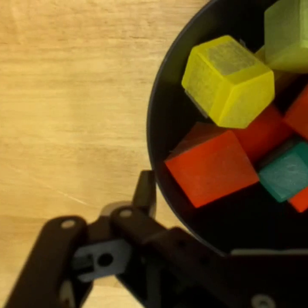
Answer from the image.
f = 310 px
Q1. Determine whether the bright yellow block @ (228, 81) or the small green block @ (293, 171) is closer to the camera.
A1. bright yellow block

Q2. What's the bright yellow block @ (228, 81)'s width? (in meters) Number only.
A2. 0.052

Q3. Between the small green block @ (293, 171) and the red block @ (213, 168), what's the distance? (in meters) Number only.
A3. 0.047

